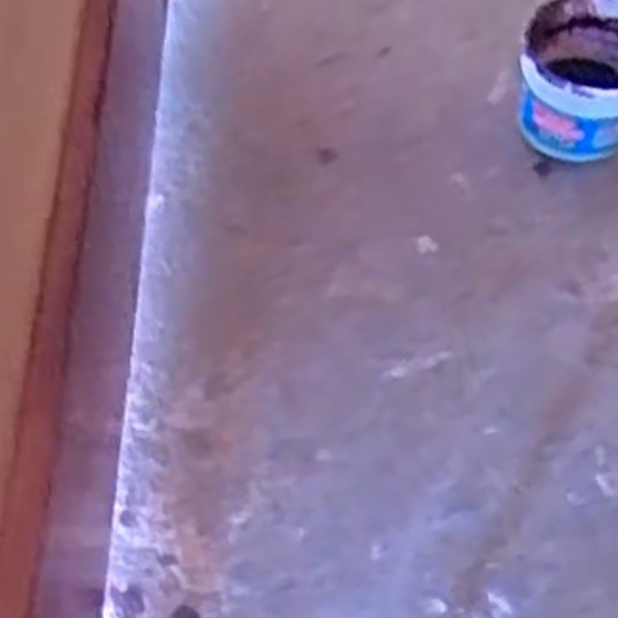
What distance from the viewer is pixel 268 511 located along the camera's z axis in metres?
0.700

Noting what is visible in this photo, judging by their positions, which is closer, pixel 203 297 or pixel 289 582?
pixel 289 582

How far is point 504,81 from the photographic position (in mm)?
883

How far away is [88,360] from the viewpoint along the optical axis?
0.734 m

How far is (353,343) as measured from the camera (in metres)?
0.766

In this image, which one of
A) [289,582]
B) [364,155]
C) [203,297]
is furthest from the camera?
[364,155]

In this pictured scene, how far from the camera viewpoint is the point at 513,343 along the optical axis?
765 millimetres

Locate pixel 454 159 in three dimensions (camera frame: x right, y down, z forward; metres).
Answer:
(0.099, -0.103, 0.859)

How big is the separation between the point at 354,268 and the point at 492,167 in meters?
0.133

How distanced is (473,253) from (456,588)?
0.227 m

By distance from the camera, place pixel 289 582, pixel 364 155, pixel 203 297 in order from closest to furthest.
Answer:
pixel 289 582
pixel 203 297
pixel 364 155

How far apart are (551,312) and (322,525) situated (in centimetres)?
20.5

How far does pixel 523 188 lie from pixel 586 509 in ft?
0.777

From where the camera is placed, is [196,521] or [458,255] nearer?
[196,521]

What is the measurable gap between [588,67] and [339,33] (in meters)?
0.184

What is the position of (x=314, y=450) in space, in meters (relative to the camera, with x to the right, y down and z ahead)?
(0.003, 0.083, 0.723)

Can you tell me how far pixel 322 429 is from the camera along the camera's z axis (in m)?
0.731

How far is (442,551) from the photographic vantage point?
2.256 feet

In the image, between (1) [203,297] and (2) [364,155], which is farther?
(2) [364,155]

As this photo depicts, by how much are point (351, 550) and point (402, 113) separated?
33.6cm

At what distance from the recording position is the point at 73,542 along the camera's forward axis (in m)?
0.696

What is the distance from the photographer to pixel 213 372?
74.9 cm

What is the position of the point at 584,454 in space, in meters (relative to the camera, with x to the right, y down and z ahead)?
(0.157, 0.084, 0.725)
